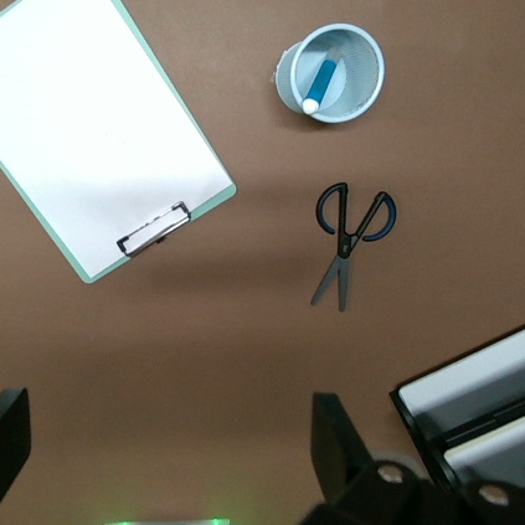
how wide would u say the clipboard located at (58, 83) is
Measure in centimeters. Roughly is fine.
Probably around 31 centimeters.
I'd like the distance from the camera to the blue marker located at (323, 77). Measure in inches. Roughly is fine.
It's about 19 inches away.
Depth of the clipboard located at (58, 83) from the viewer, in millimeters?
I'd say 541 millimeters.
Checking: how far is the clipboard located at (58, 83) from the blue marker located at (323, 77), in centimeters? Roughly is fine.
Approximately 29 centimeters.
